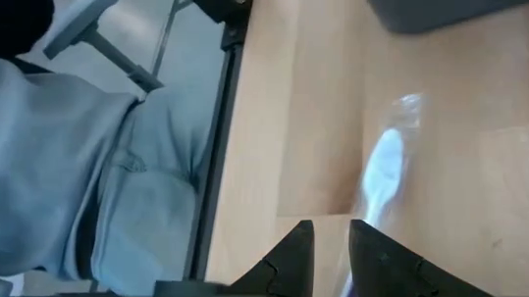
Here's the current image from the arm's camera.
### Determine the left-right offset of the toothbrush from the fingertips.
1.0 inches right

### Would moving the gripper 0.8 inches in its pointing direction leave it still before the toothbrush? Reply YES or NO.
YES

